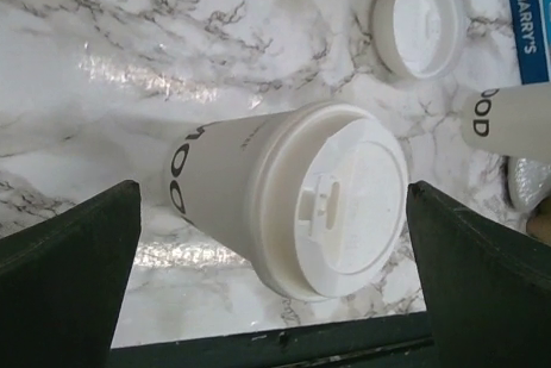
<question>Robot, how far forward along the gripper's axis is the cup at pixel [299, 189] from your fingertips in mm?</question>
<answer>About 15 mm.</answer>
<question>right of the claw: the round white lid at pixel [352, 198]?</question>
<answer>Yes.</answer>
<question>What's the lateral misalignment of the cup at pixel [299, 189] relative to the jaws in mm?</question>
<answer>9 mm to the right.</answer>
